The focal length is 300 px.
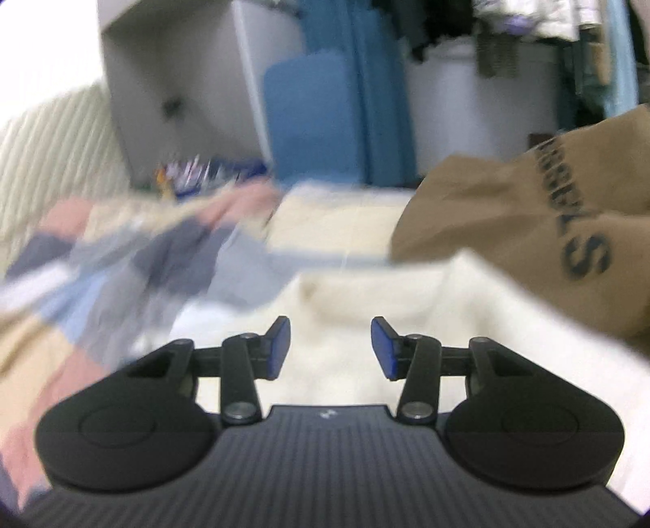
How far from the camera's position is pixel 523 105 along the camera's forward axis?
1.489 m

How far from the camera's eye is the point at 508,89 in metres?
1.492

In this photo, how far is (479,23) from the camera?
3.491 ft

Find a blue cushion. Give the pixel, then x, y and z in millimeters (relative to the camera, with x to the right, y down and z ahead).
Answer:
(308, 118), at (-91, -595, 1237)

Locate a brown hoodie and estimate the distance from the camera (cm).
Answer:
(528, 227), 22.3 cm

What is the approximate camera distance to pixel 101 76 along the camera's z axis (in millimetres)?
850

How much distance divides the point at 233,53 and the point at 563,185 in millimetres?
1402

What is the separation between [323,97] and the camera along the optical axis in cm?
117.5

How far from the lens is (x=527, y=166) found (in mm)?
347

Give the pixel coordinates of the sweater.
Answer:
[365,325]

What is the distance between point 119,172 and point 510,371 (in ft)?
4.392

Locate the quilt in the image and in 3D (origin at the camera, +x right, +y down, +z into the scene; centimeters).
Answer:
(101, 264), at (-45.3, 2.4, 47.3)

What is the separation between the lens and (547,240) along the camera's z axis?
0.670 ft

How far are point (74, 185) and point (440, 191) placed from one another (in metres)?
1.146

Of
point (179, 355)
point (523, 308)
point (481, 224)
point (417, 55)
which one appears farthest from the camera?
point (417, 55)

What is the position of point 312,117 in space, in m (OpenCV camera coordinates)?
(-0.072, -0.593, 1.229)

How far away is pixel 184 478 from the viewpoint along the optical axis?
0.114ft

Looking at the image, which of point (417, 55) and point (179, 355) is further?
point (417, 55)

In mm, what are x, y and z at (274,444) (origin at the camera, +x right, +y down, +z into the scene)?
(-10, 35, 46)

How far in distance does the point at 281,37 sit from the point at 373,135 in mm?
863

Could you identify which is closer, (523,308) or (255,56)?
(523,308)
